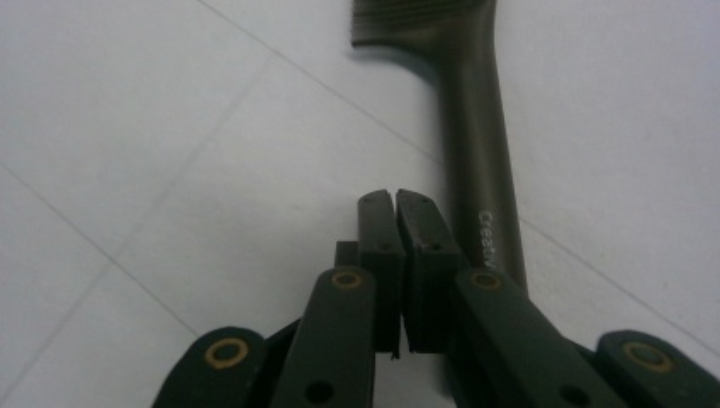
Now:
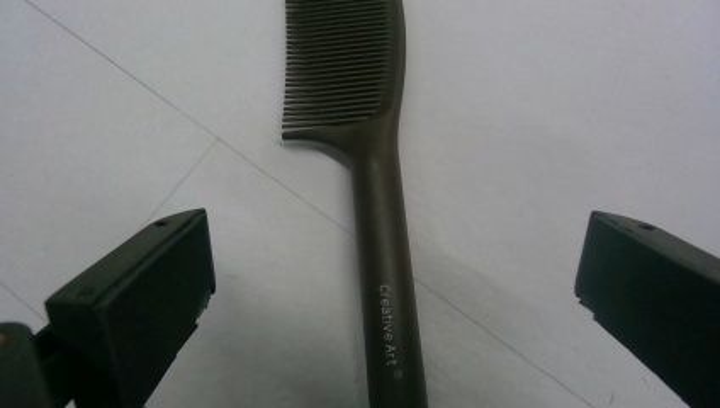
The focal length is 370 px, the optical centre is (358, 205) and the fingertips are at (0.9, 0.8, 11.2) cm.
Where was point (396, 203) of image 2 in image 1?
[493, 118]
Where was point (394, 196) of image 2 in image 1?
[491, 109]
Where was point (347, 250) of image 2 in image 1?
[429, 179]
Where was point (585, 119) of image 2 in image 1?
out of view
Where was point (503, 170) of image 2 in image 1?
[626, 81]
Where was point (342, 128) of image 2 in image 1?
[424, 28]
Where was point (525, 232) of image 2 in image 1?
[654, 156]
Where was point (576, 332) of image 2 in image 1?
out of view
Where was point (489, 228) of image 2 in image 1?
[607, 152]
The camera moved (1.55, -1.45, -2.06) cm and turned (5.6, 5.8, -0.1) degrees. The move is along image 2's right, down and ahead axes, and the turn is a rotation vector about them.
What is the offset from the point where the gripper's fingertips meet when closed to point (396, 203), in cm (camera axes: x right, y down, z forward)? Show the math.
In image 1: (493, 118)
Lens distortion: small
Without the rotation = (493, 118) rotated by (-5.6, -5.8, 0.1) degrees = (450, 158)
Parallax in x = 450 - 396 = 54 px
Pixels from centre = 450 - 358 = 92 px
Depth = (focal length * move right - pixels from centre * move ahead) / parallax = (370 * 1.55 - 92 * (-2.06)) / 54 = (573.5 - (-189.52)) / 54 = 763.02 / 54 = 14.1 cm
Right of the camera = (x - centre x) * depth / focal length = (396 - 358) * 14.1 / 370 = 1.4 cm
Down from the camera = (y - centre y) * depth / focal length = (203 - 205) * 14.1 / 370 = -0.1 cm
Offset = (right, down, depth) - fingertips = (1.4, -0.1, 14.1) - (0.9, 0.8, 11.2) = (0.5, -0.9, 2.9) cm
Is that point where the fingertips would close? no
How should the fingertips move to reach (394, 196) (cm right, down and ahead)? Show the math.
In image 1: (491, 109)
Lens distortion: small
Without the rotation = (491, 109) rotated by (-5.6, -5.8, 0.1) degrees = (448, 149)
Parallax in x = 448 - 394 = 54 px
Pixels from centre = 448 - 358 = 90 px
Depth = (focal length * move right - pixels from centre * move ahead) / parallax = (370 * 1.55 - 90 * (-2.06)) / 54 = (573.5 - (-185.4)) / 54 = 758.9 / 54 = 14.1 cm
Right of the camera = (x - centre x) * depth / focal length = (394 - 358) * 14.1 / 370 = 1.4 cm
Down from the camera = (y - centre y) * depth / focal length = (196 - 205) * 14.1 / 370 = -0.3 cm
Offset = (right, down, depth) - fingertips = (1.4, -0.3, 14.1) - (0.9, 0.8, 11.2) = (0.5, -1.1, 2.9) cm
Is that point where the fingertips would close? no
